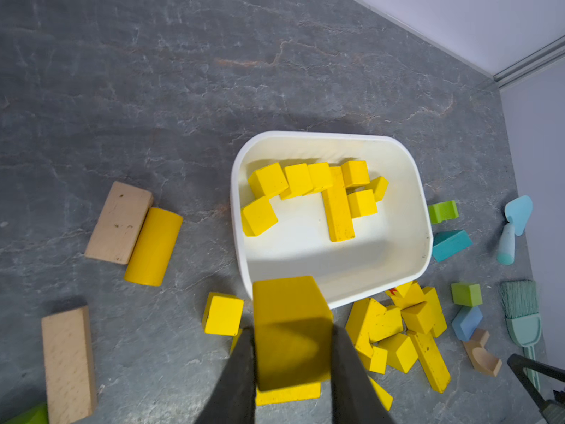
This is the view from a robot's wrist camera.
Prompt: What's the camera depth reading for the white plastic tub seen at [311, 256]?
A) 16.0 cm B) 29.7 cm C) 55.3 cm
Response: B

Prompt: Say how far the white plastic tub seen at [311, 256] is from the yellow cube seen at [287, 300].
A) 11.3 cm B) 20.7 cm
Response: B

Prompt: depth of the yellow cube seen at [287, 300]
A) 9.4 cm B) 16.5 cm C) 28.9 cm D) 5.4 cm
Response: A

Prompt: How much distance separates the camera from the spot at pixel [61, 176]?
A) 21.0 cm B) 37.4 cm
Response: A

Prompt: Which object, the spot at pixel [124, 168] or the spot at pixel [563, 206], has more distance to the camera?
A) the spot at pixel [563, 206] B) the spot at pixel [124, 168]
Response: A

Prompt: Along the viewing direction, how far away is the spot at pixel [305, 165]?
A) 10.2 cm B) 16.7 cm C) 45.3 cm D) 27.5 cm
Response: D

Prompt: 18 cm: is the spot at pixel [308, 179] farther than that from the camera?
A) Yes B) No
Response: A

